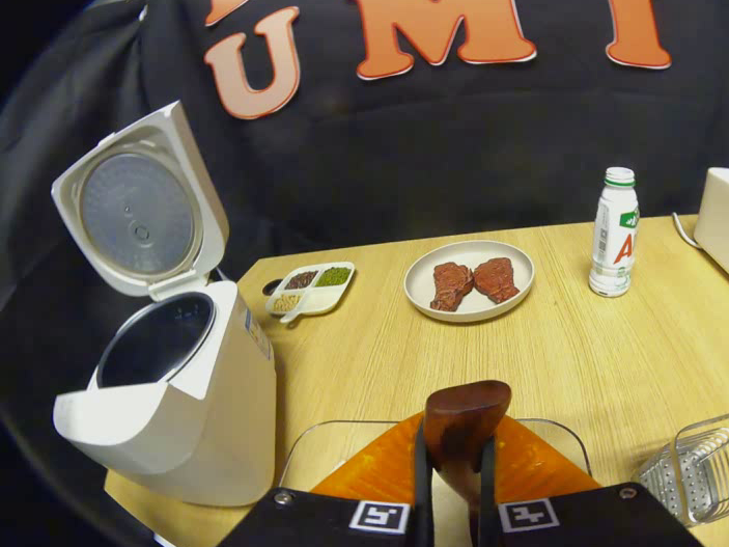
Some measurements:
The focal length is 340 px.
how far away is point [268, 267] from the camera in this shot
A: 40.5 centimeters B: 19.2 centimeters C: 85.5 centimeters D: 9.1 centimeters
C
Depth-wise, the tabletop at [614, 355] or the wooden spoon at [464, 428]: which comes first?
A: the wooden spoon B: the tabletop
A
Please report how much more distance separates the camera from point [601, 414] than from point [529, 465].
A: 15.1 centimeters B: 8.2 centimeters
A
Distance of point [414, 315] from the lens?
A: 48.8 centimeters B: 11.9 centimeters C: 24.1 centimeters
A
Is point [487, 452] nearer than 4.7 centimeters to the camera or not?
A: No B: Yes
A
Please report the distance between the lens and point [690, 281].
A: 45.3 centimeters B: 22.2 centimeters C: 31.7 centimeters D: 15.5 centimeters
C
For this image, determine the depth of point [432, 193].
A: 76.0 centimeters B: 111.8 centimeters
A
